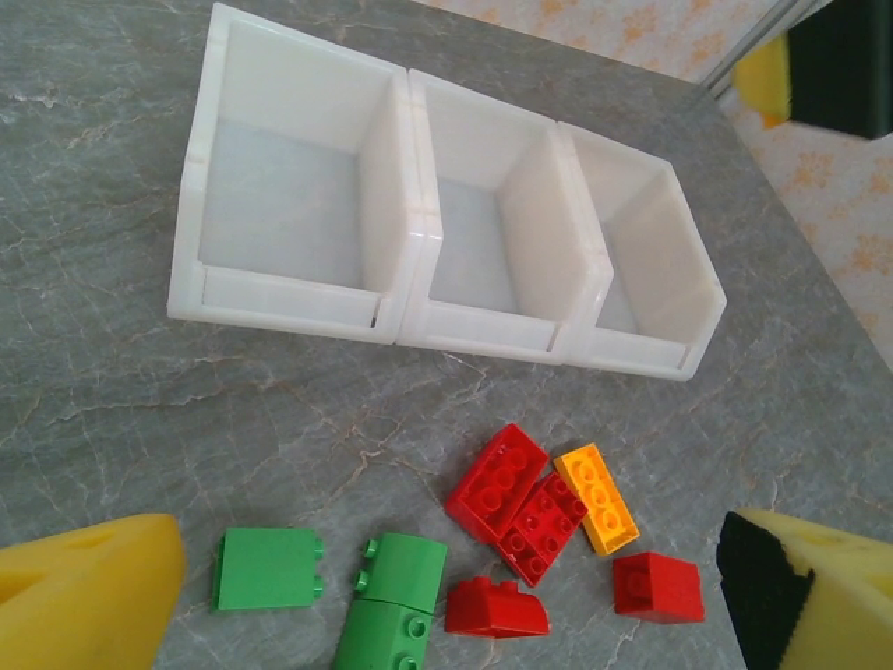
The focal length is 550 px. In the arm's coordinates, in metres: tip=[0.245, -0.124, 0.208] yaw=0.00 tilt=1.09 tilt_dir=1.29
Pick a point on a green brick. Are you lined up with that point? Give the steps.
Green brick: at (385, 635)
Spot straight below the gripper: (246, 627)
Offset right in the image ≈ 0.057 m
Offset up in the image ≈ -0.003 m
Image right, in the arm's axes = (cos(yaw), sin(yaw)) = (cos(0.00), sin(0.00)) = (1.000, 0.000)
Image up, in the arm's axes = (-sin(yaw), cos(yaw)) = (0.000, 1.000)
Move = offset right × image right + offset up × image up = 0.057 × (1.000, 0.000) + (-0.003) × (0.000, 1.000) = (0.057, -0.003) m
Target = tip + move = (0.245, -0.124) + (0.057, -0.003) = (0.302, -0.127) m
Distance to move = √(0.057² + (-0.003)²) = 0.057 m
Lined up (within 0.02 m)? 0.057 ≥ 0.02, so no
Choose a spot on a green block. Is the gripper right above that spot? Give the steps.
Green block: at (265, 564)
Spot straight below the gripper: (246, 627)
Offset right in the image ≈ -0.001 m
Offset up in the image ≈ 0.022 m
Image right, in the arm's axes = (cos(yaw), sin(yaw)) = (cos(0.00), sin(0.00)) = (1.000, 0.000)
Image up, in the arm's axes = (-sin(yaw), cos(yaw)) = (0.000, 1.000)
Move = offset right × image right + offset up × image up = -0.001 × (1.000, 0.000) + 0.022 × (0.000, 1.000) = (-0.001, 0.022) m
Target = tip + move = (0.245, -0.124) + (-0.001, 0.022) = (0.244, -0.102) m
Distance to move = √((-0.001)² + 0.022²) = 0.022 m
Lined up (within 0.02 m)? 0.022 ≥ 0.02, so no
